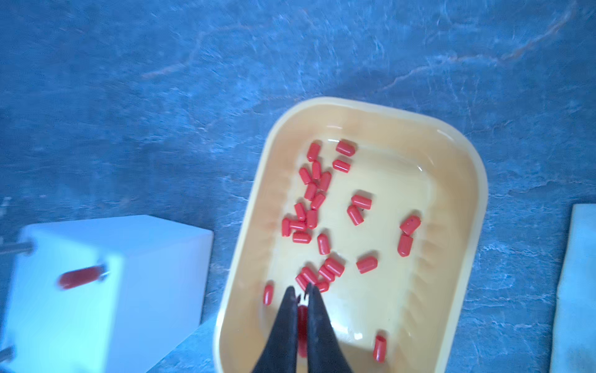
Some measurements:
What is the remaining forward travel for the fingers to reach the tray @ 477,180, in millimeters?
63 mm
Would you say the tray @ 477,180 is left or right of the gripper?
right
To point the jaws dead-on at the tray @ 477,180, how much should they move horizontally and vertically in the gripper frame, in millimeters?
right by 118 mm and up by 26 mm
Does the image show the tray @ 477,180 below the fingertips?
no
